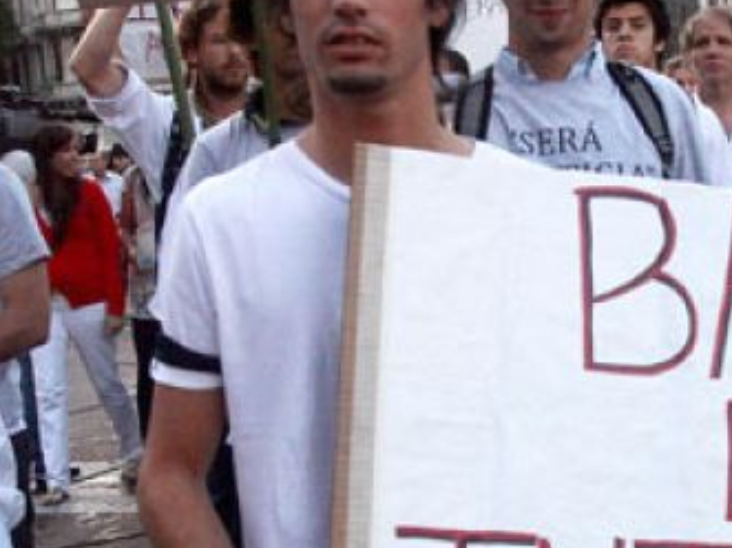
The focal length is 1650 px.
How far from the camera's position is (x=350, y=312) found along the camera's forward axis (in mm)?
1835

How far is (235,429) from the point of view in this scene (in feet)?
6.58

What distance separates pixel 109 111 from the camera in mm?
4690

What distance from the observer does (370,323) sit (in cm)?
184

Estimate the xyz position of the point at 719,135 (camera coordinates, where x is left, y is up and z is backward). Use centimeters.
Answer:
(-78, 30, -360)

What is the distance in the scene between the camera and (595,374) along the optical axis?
1912 millimetres

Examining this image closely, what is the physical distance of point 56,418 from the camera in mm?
8373

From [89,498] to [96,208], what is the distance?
1.55 meters

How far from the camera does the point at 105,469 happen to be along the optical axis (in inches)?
367

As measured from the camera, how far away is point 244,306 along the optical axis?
198 cm

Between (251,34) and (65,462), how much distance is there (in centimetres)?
441

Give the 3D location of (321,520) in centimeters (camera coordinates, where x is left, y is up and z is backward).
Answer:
(5, -29, -199)

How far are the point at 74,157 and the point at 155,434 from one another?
6900 millimetres

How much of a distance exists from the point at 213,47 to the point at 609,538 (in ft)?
11.6

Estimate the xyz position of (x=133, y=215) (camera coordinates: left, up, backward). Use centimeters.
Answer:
(123, 31, -895)

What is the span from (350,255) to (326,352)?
0.17 meters

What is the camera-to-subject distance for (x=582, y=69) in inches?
138

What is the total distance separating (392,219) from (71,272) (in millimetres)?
6893
